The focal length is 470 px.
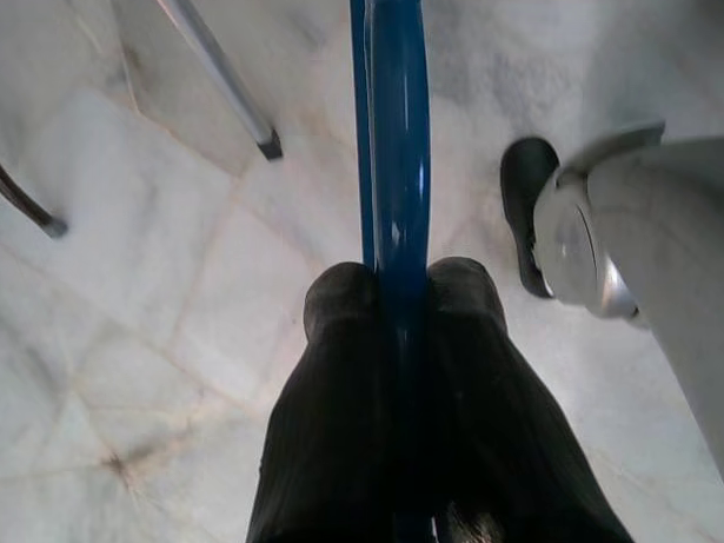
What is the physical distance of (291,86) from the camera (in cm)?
56.2

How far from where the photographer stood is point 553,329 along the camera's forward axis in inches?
22.73

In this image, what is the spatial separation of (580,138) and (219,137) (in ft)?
1.404

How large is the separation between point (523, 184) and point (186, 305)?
459mm

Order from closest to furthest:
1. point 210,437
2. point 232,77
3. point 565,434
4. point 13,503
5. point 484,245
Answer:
point 565,434 < point 232,77 < point 484,245 < point 210,437 < point 13,503

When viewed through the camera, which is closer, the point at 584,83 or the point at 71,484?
the point at 584,83

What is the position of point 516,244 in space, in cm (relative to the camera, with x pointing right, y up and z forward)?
(18.4, 3.2, 56.7)

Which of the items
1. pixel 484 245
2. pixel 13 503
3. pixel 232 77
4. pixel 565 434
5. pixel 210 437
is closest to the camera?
pixel 565 434

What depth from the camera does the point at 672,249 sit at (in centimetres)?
16.9

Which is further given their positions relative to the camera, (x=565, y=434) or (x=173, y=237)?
(x=173, y=237)

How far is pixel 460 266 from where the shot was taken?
88mm

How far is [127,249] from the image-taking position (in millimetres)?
637

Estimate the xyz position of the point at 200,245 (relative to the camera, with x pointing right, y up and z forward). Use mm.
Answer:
(-213, 34, 621)

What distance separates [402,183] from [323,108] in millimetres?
520

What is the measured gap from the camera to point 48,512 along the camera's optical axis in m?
0.783

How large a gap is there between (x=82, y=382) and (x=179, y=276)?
24.5 centimetres

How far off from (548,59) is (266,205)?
1.207 feet

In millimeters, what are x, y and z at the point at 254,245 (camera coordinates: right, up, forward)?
(-139, 33, 612)

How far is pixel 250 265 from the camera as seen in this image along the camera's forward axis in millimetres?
618

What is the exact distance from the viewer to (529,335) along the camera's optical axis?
584 mm

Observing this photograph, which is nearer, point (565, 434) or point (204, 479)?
point (565, 434)

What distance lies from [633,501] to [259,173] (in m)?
0.641

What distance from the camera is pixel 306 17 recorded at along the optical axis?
0.542 m
